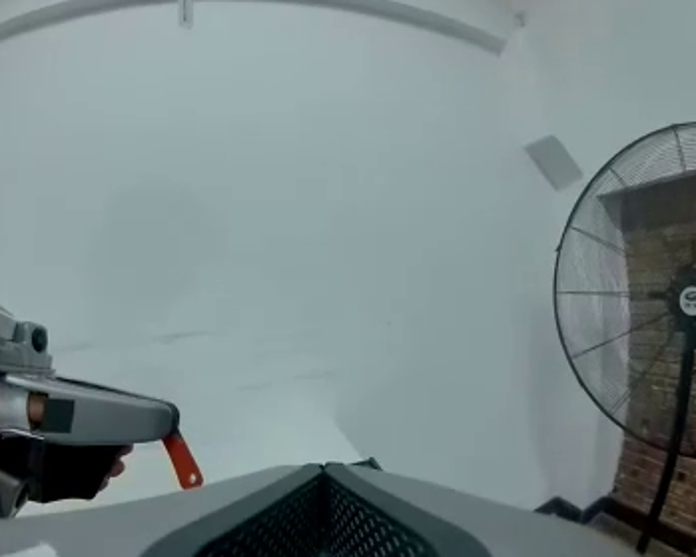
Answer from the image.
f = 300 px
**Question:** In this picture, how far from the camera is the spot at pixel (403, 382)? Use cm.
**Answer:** About 81.9cm.

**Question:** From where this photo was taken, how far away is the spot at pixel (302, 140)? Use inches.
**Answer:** About 31.5in.

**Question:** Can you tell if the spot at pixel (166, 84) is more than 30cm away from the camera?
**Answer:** Yes.

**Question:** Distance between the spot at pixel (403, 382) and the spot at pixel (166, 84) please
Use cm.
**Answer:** About 107.6cm.

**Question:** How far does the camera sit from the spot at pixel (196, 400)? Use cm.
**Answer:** About 64.5cm.

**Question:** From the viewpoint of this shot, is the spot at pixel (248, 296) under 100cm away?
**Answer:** Yes.

